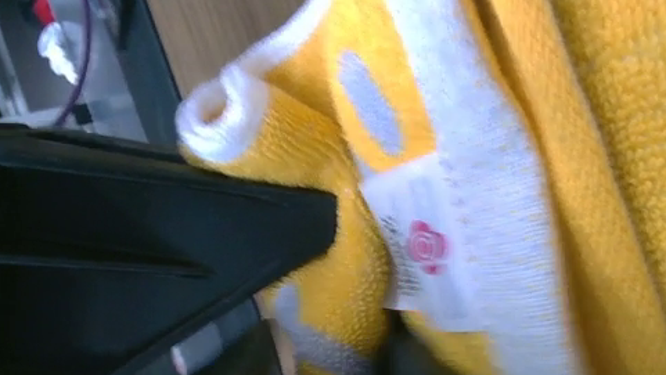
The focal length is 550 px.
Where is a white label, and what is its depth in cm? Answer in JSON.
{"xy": [407, 198], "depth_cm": 10.1}
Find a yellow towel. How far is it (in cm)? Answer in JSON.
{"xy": [549, 101], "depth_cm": 7.3}
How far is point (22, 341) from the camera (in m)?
0.13
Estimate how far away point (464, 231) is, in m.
0.09
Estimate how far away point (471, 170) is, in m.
0.08
